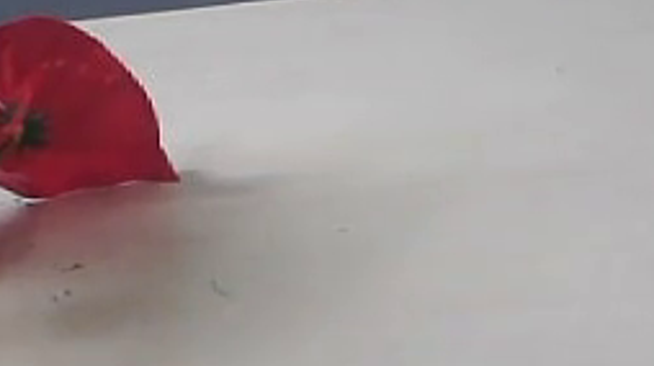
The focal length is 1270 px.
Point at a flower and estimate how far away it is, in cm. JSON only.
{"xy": [81, 114], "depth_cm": 48.7}
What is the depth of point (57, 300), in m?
0.468
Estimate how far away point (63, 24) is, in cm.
48.2
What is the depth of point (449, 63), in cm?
59.8
